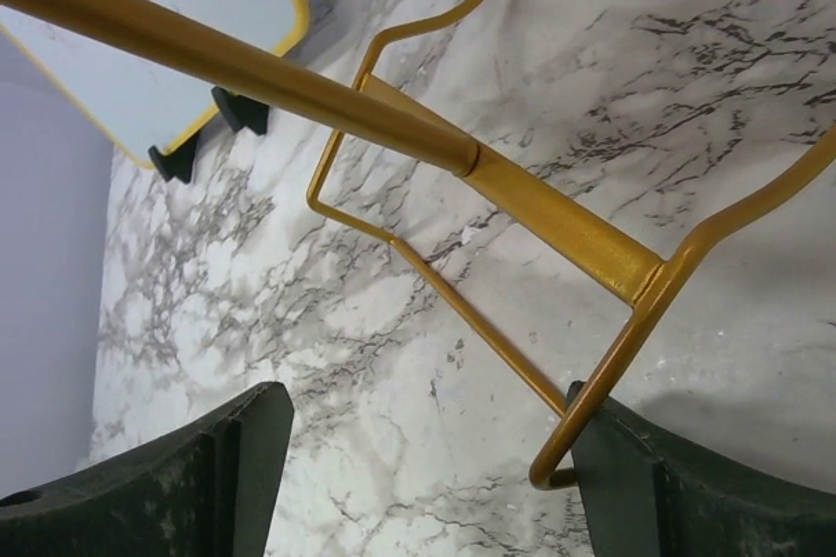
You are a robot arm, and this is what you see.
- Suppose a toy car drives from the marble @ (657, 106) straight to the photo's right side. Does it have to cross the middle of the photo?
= no
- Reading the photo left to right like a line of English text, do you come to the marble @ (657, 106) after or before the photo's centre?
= after
